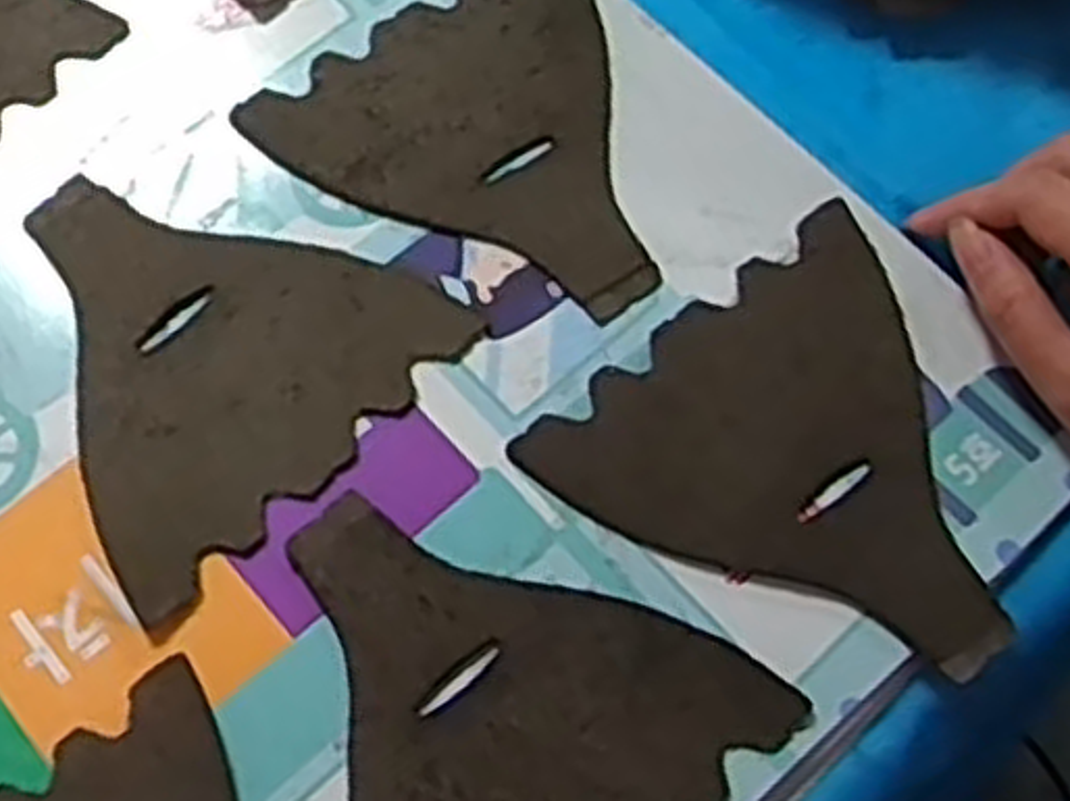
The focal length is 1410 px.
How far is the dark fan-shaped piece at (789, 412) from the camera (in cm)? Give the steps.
Edge pixels: (686, 305), (965, 680)
True size: about 13.9 cm
Size in pixels = sqrt((965 - 686)^2 + (680 - 305)^2) = 467 px
Distance from the camera = focal length * true size / size in pixels = 1410 * 13.9 / 467 = 42.0 cm
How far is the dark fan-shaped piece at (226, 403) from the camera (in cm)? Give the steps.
Edge pixels: (139, 620), (479, 316)
True size: about 14.1 cm
Size in pixels = sqrt((479 - 139)^2 + (620 - 316)^2) = 456 px
Distance from the camera = focal length * true size / size in pixels = 1410 * 14.1 / 456 = 43.6 cm
